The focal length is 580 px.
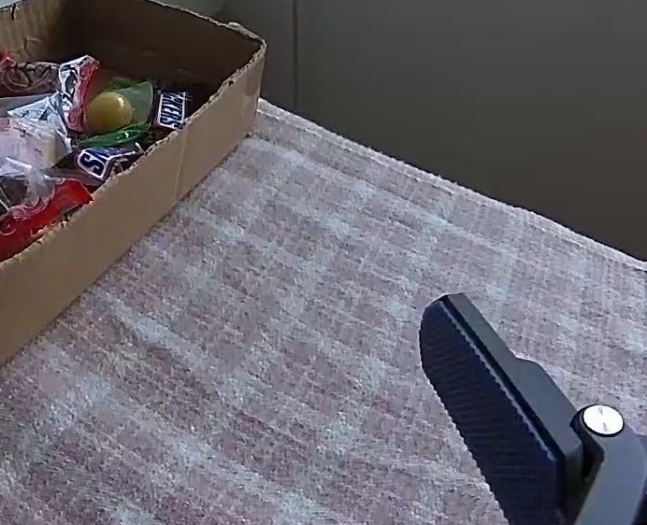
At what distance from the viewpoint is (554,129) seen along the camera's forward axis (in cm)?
72.3

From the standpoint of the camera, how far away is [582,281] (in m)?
0.338

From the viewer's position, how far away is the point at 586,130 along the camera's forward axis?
0.709 meters

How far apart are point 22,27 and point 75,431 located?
28.2 cm

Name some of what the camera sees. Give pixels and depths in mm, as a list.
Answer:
- pink-and-beige checked woven cloth (271,383): 252 mm

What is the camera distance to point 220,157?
13.22 inches

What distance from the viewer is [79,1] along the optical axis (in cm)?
35.7

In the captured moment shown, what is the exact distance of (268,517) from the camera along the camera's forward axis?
20.9cm

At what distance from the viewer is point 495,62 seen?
2.285ft

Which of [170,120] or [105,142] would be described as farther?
[170,120]

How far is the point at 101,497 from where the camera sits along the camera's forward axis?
194 mm

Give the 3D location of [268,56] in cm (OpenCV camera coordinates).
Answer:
(-7.5, -30.1, 80.6)

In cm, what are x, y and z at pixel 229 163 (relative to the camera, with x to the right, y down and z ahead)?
(-5.7, -6.0, 34.3)

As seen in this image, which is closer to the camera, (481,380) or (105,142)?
(481,380)

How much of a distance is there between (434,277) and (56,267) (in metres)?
0.197

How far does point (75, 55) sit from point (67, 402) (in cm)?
28.8

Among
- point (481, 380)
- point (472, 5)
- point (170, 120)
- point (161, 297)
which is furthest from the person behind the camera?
point (472, 5)

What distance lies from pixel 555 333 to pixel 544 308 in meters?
0.018
